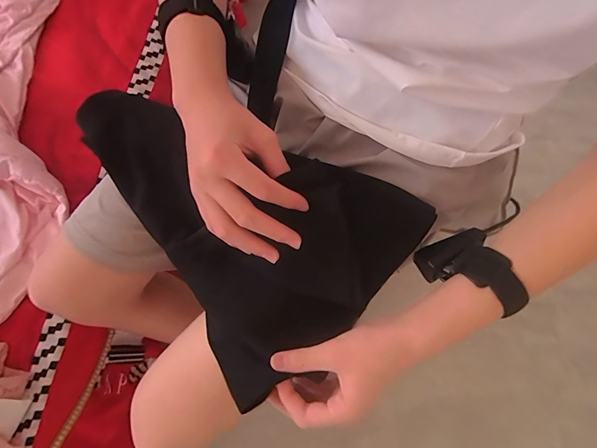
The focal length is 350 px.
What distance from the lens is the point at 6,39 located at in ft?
1.955

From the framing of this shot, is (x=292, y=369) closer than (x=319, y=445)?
Yes

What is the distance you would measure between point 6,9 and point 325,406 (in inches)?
31.81

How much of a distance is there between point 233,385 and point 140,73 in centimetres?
57.1

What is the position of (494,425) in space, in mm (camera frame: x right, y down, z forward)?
(475, 489, 841)

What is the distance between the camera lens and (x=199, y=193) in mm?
286

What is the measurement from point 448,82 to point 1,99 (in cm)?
66.4

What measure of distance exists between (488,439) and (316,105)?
2.960ft

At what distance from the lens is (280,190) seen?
290 mm

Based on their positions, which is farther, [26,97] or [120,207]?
[26,97]

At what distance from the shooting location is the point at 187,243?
1.144 feet

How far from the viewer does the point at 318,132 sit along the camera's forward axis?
14.71 inches

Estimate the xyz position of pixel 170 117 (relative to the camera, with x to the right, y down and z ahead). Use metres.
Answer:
(-0.144, -0.119, 0.389)

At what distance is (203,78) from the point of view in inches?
12.75

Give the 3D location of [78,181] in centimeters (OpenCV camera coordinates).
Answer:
(-36.3, -7.0, 57.2)

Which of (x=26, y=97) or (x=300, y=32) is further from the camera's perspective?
(x=26, y=97)

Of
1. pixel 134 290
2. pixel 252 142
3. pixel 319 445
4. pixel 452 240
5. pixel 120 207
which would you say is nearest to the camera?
pixel 252 142

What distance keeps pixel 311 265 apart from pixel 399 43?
0.711 feet

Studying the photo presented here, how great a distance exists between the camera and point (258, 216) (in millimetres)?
289

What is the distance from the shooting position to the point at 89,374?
0.549 meters

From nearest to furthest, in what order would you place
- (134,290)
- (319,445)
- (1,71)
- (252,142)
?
(252,142) < (134,290) < (1,71) < (319,445)

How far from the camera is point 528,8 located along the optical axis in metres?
0.223

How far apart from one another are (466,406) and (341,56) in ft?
2.940
